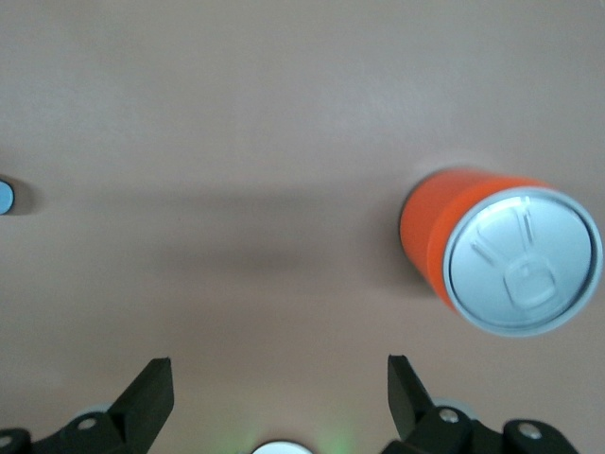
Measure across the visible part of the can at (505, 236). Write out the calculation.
Actual size ≈ 16.0 cm
Endpoints: (459, 313), (540, 180)
Size in pixels = √((540 - 459)² + (313 - 180)²) = 156 px
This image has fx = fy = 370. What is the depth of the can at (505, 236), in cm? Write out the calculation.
Distance = focal length · actual size / size in pixels = 370 · 16.0 / 156 = 37.9 cm
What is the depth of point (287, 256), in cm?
60.6
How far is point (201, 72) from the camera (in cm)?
54.9
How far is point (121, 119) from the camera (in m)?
0.572
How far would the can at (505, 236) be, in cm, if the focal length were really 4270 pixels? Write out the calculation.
Distance = focal length · actual size / size in pixels = 4270 · 16.0 / 156 = 437.9 cm
